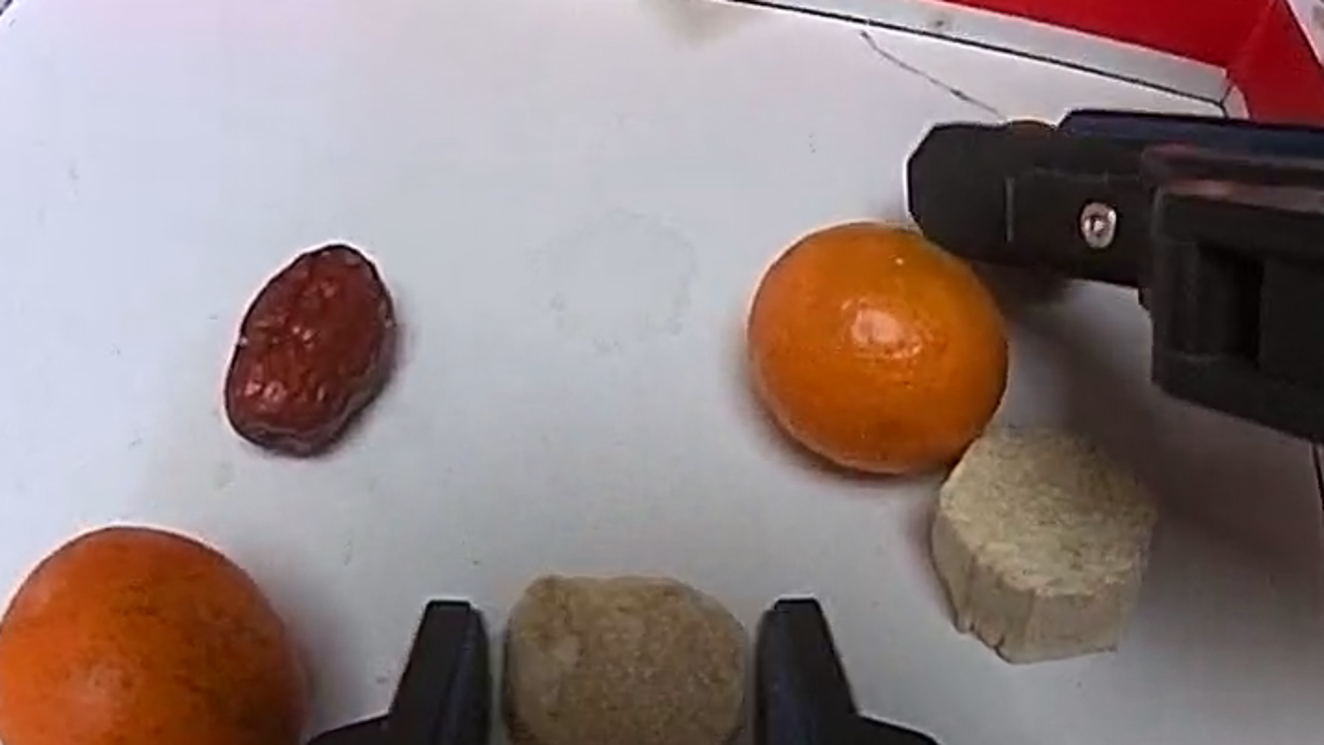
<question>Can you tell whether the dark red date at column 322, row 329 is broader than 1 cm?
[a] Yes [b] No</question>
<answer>a</answer>
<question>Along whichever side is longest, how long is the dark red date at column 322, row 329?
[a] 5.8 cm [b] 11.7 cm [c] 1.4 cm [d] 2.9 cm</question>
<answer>d</answer>
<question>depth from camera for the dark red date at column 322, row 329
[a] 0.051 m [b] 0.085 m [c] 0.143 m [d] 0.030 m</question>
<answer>c</answer>
